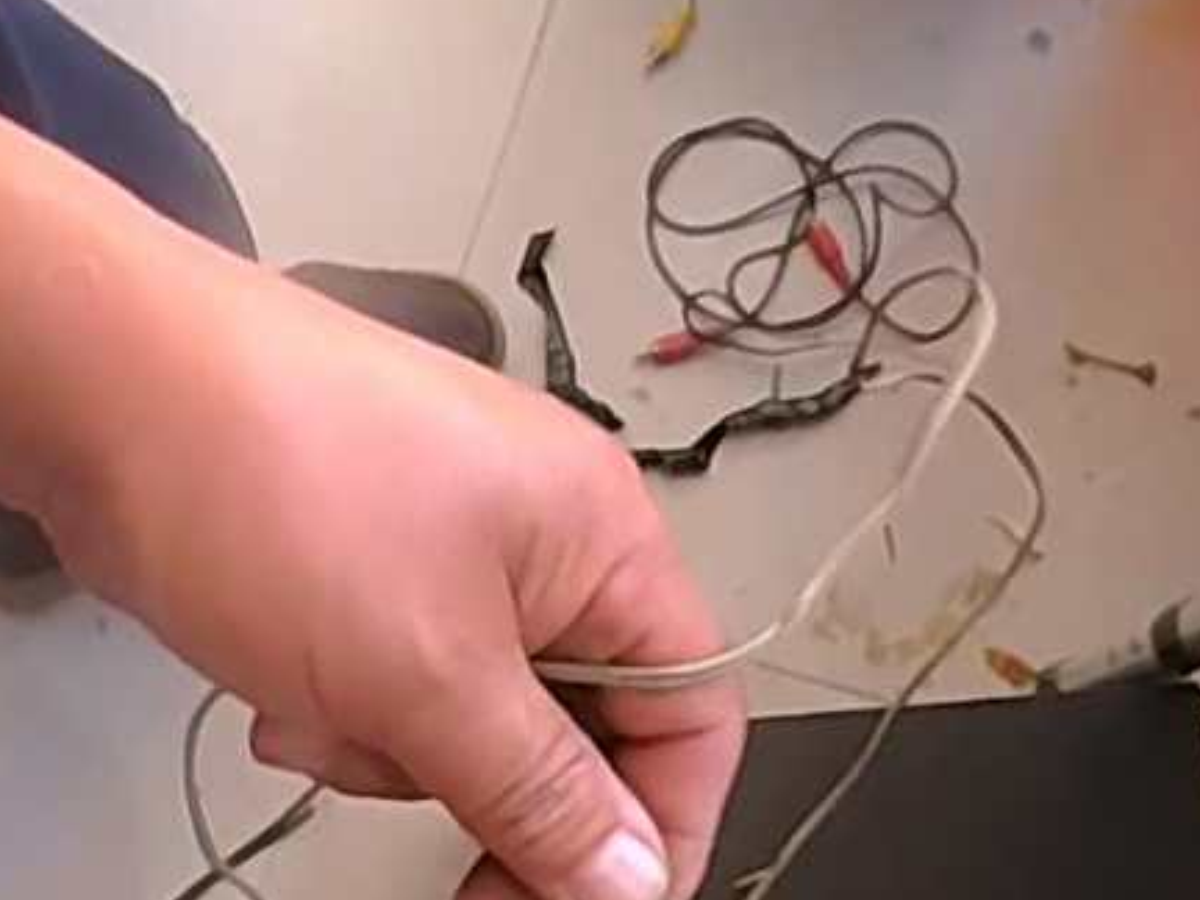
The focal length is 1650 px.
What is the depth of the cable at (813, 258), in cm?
80.7
